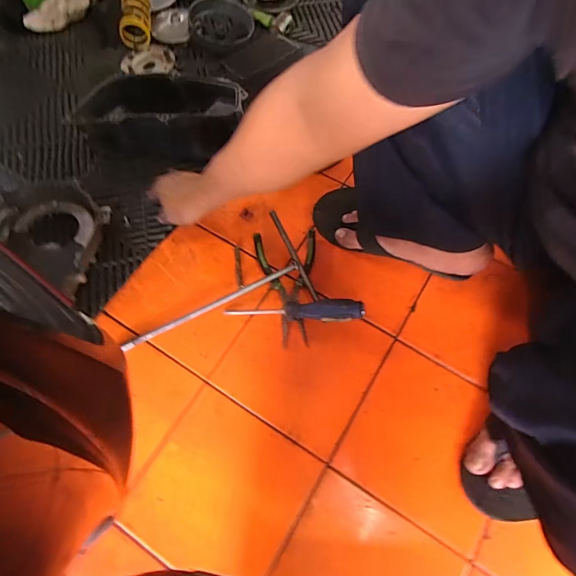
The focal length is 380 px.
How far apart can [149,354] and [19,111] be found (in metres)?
0.67

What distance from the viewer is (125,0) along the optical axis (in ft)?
2.53

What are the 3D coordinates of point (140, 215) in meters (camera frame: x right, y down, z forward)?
(-0.251, -0.123, 0.651)

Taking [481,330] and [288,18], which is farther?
[288,18]

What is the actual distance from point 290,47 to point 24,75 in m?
0.56

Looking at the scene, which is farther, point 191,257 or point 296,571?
point 191,257

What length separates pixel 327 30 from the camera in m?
0.83

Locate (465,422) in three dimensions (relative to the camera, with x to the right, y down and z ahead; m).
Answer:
(0.240, 0.182, 0.515)

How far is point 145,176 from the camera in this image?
2.263 ft

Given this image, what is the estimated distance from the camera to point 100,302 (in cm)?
59.5

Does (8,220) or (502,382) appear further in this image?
(8,220)

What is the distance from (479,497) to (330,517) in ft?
0.60

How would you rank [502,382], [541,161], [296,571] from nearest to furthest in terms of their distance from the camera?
[502,382], [541,161], [296,571]

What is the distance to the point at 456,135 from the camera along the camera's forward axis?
36.1 cm

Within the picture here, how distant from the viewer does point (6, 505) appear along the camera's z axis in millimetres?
224

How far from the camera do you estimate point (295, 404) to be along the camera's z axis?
531 millimetres

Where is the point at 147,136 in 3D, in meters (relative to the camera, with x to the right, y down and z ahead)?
(-0.230, -0.249, 0.624)

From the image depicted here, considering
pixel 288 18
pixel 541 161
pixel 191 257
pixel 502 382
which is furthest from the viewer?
pixel 288 18

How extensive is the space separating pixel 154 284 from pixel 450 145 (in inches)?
17.77

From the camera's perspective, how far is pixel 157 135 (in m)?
0.62

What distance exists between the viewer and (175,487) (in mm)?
491

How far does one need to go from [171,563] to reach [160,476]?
0.317 feet

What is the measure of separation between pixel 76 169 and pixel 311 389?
1.819 ft
